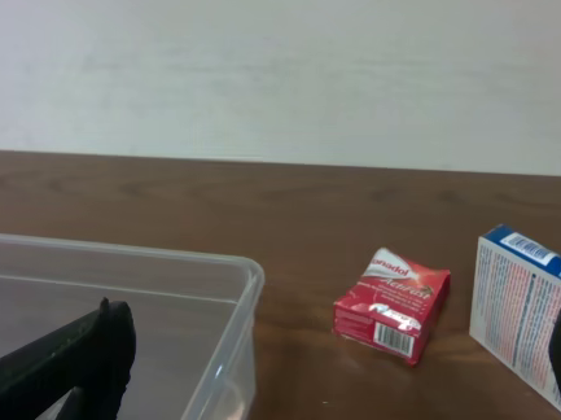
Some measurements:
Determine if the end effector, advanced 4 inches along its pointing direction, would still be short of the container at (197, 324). Yes
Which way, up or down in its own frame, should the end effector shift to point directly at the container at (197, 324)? Down
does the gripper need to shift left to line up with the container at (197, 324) Yes
